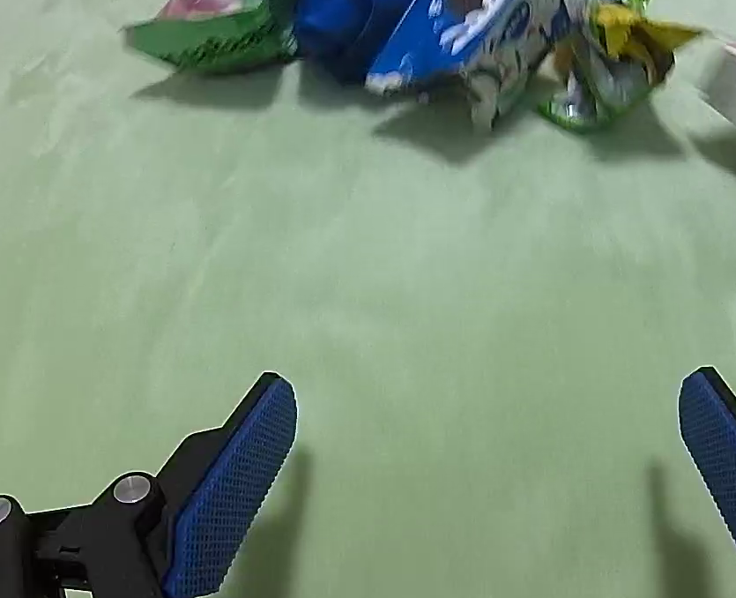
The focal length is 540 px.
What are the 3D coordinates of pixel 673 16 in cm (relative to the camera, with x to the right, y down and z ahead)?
(21.7, -20.7, 31.1)

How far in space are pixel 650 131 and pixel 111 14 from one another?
401 mm

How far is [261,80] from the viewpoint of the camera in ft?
0.867

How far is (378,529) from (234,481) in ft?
0.169

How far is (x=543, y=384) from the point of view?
5.86 inches

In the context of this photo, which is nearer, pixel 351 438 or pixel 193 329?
pixel 351 438

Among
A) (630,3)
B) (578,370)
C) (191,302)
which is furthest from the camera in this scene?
(630,3)

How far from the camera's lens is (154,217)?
0.672 ft

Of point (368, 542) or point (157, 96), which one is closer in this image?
point (368, 542)

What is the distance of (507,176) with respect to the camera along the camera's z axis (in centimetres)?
20.5

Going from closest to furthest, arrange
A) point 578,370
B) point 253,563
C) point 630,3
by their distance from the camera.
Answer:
point 253,563 → point 578,370 → point 630,3

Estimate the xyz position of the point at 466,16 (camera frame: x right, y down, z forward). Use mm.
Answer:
(35, -110, 188)

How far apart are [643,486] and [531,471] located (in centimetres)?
3.1

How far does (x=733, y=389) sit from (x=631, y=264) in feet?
0.191

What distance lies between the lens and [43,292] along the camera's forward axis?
185mm

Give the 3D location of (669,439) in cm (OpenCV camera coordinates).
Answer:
(8.2, 4.2, 13.2)

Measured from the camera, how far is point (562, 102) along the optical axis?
0.227m

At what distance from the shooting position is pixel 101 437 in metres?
0.149

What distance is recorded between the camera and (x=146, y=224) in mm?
202

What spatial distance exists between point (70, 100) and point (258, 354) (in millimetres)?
228

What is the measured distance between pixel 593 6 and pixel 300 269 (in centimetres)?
16.0

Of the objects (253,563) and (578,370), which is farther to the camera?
(578,370)

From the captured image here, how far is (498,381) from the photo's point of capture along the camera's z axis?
0.151 meters
